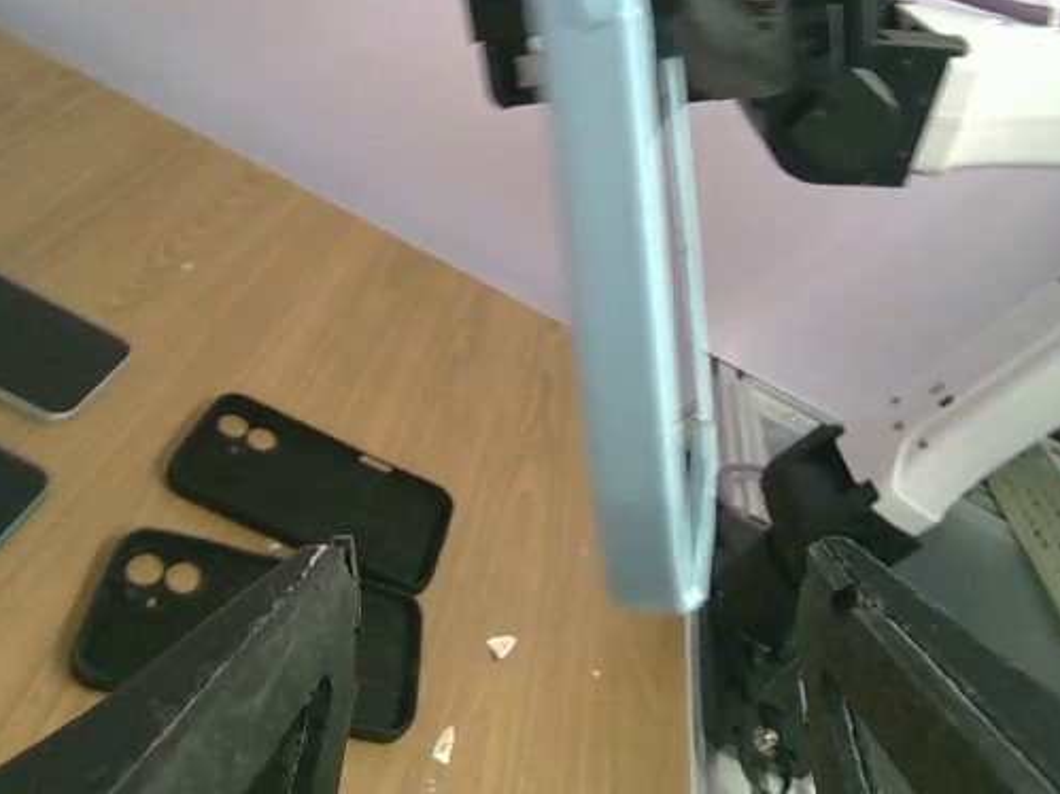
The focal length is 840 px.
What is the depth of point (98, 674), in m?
0.337
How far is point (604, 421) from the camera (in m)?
0.105
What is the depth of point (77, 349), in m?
0.452
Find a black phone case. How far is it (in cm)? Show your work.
Pixel: (304, 487)
Opposite edges: (190, 435), (439, 549)
Apparent span = sqrt((439 - 190)**2 + (549 - 435)**2) = 274 px
Actual span ~ 15.0 cm
Depth = focal length * actual span / apparent span = 840 * 15.0 / 274 = 46.0 cm
